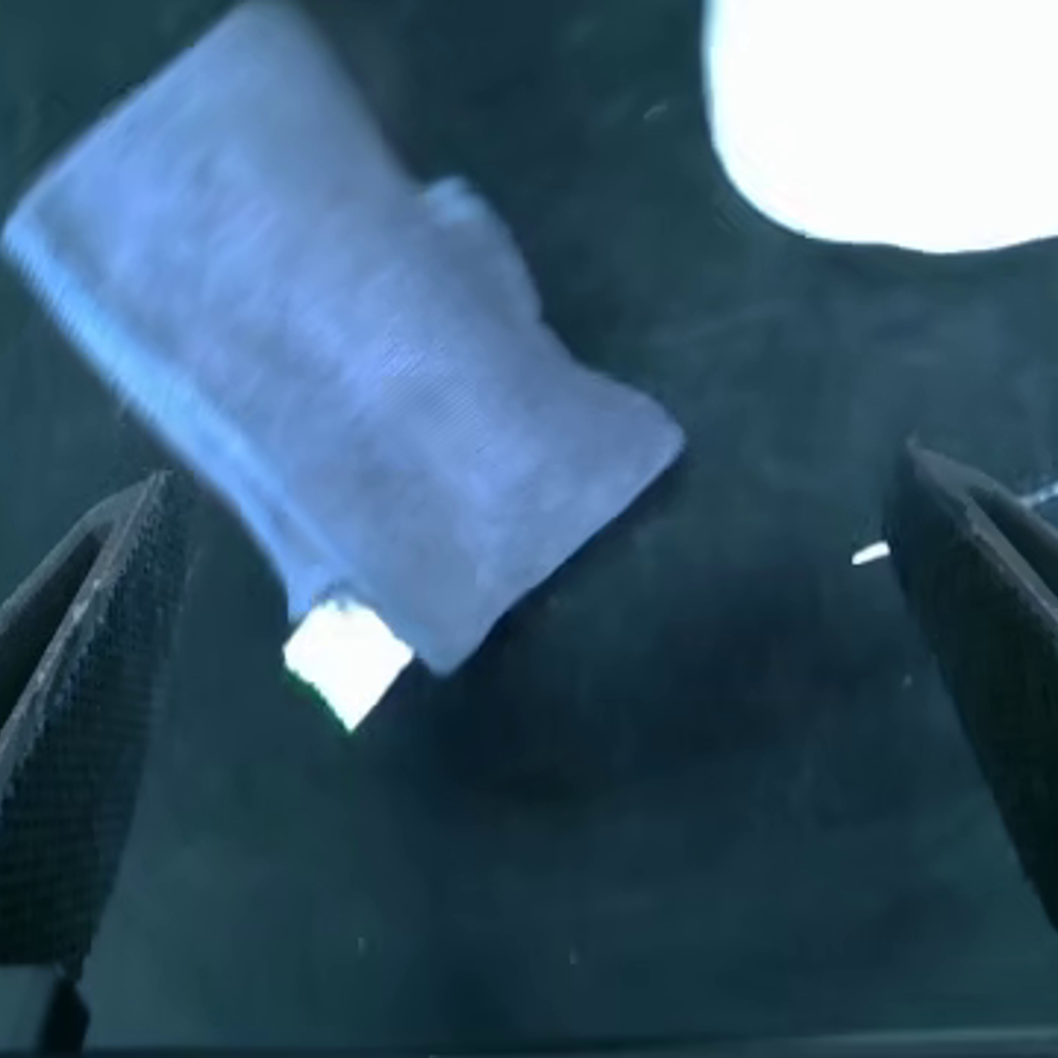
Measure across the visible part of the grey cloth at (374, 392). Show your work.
Real span ~ 13.1 cm
Edge pixels: (124, 104), (538, 581)
Span in the image = sqrt((538 - 124)**2 + (581 - 104)**2) = 632 px
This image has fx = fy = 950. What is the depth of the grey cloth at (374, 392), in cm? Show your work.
Depth = focal length * real span / span in the image = 950 * 13.1 / 632 = 19.7 cm
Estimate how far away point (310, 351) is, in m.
0.193
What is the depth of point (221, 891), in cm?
25.9
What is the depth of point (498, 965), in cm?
27.3
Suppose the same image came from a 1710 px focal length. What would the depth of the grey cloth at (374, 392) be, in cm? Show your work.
Depth = focal length * real span / span in the image = 1710 * 13.1 / 632 = 35.4 cm
